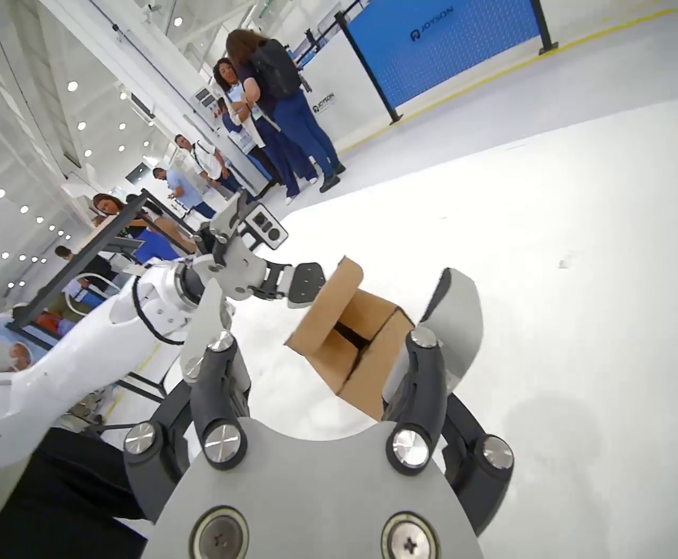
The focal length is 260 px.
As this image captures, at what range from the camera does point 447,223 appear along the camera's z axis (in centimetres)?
34.2

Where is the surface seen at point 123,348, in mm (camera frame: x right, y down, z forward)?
(-255, 93, 328)

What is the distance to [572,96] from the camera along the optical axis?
130.9cm

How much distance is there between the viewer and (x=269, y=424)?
324 millimetres

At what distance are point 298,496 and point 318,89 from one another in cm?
376.0

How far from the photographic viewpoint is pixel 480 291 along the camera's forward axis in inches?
9.84

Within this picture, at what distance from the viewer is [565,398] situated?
159 millimetres

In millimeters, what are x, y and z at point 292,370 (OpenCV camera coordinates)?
(-42, 134, 360)

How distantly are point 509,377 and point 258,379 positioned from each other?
0.331 meters

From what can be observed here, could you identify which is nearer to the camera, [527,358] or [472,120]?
[527,358]

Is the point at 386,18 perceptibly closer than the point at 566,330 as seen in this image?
No

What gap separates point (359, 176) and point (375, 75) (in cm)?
110.9

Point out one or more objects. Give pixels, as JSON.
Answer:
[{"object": "carton", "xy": [365, 350]}]

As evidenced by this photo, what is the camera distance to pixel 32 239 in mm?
4167

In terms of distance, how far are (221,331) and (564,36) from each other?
3136mm

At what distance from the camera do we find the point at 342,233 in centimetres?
52.0

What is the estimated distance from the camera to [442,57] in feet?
7.159

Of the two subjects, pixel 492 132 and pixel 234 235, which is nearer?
pixel 234 235
